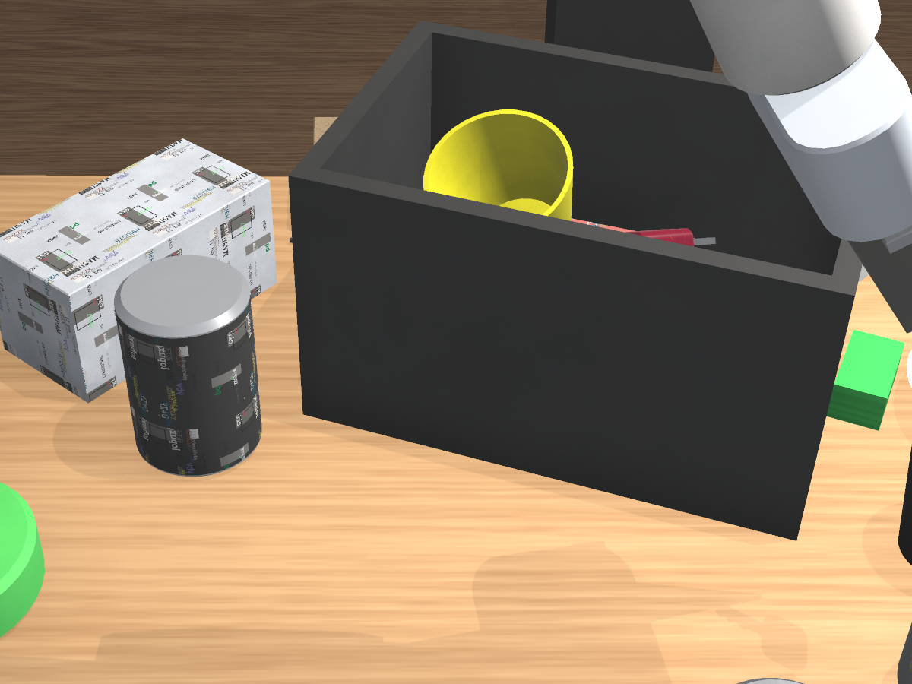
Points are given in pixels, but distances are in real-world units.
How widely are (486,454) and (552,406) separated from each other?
0.06 m

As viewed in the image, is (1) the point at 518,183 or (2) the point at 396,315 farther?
(1) the point at 518,183

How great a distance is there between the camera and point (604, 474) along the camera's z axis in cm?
82.4

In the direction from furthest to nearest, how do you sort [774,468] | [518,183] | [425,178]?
[518,183] → [425,178] → [774,468]

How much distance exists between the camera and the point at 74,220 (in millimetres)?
892

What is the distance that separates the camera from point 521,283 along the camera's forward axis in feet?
2.50

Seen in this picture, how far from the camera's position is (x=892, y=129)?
0.49m

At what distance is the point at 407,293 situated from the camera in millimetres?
794

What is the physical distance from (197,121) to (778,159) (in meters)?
1.62

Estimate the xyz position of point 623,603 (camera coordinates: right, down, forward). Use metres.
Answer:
(0.089, 0.138, 0.766)

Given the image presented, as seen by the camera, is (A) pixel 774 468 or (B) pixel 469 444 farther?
(B) pixel 469 444

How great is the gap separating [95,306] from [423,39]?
10.25 inches

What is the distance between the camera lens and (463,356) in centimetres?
80.8

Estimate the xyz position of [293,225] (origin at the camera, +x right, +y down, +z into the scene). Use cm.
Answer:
(-8.9, -6.4, 79.3)

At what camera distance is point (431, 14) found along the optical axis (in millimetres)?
2686

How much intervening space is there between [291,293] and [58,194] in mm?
217

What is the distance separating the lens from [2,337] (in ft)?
3.00
